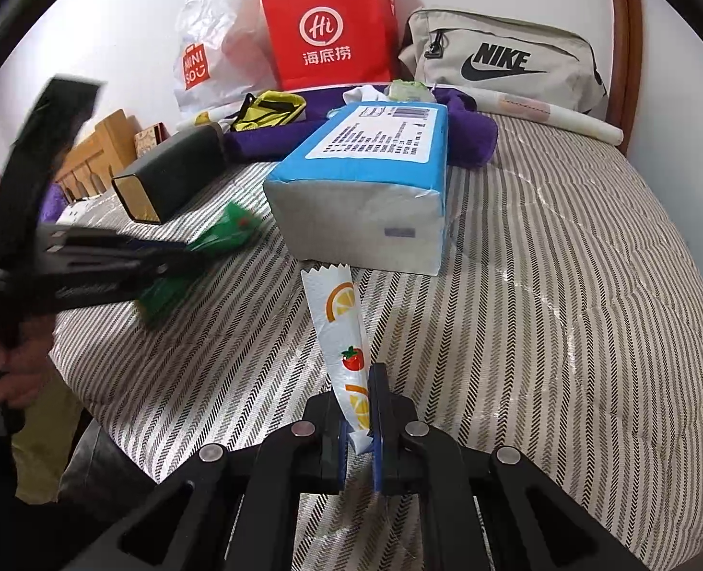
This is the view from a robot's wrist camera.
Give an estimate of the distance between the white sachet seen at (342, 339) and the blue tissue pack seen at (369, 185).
Approximately 7.0 cm.
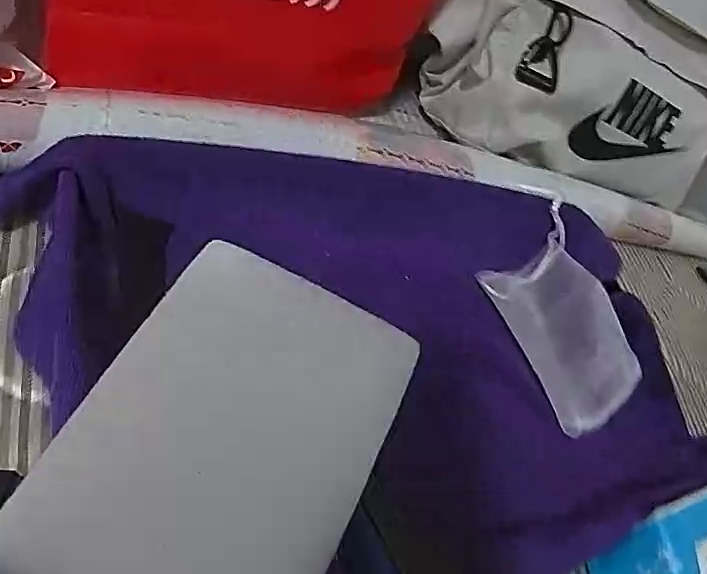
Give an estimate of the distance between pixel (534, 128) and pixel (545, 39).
Approximately 6.4 cm.
